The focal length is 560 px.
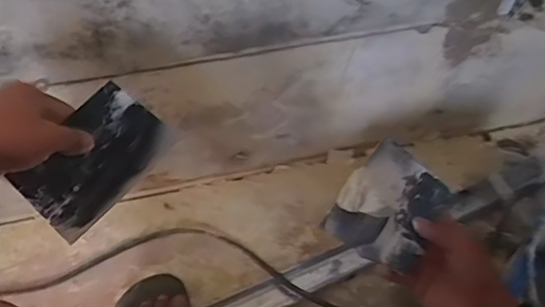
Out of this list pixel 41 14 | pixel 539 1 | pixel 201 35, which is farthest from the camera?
pixel 539 1

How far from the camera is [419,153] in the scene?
100.8cm

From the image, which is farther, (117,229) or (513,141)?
(513,141)

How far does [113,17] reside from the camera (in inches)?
23.72

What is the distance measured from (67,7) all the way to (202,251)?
17.03 inches

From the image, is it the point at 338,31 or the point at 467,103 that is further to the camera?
the point at 467,103

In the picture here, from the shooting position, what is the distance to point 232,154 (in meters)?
0.909

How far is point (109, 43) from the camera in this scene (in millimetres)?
633

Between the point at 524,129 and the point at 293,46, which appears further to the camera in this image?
the point at 524,129

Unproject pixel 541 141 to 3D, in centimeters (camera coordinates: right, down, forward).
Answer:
(51.7, -2.2, 107.3)

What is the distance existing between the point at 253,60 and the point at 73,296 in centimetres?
44.5

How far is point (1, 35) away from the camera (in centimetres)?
58.7

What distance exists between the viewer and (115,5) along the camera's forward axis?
0.590 meters

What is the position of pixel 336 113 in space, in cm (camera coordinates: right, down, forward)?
(10.1, -6.3, 88.5)

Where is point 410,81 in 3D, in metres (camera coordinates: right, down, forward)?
(0.217, -0.112, 0.878)

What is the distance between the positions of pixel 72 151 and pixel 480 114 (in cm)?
79.3

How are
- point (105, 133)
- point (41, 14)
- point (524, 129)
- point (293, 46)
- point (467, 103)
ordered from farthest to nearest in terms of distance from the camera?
point (524, 129), point (467, 103), point (293, 46), point (41, 14), point (105, 133)

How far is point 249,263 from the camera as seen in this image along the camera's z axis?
2.828ft

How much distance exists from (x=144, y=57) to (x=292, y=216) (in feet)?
1.275

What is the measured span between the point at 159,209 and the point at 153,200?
0.018 metres

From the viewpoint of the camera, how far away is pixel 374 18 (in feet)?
2.394

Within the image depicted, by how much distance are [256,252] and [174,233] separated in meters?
0.134

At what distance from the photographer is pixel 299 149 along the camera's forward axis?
3.091 ft
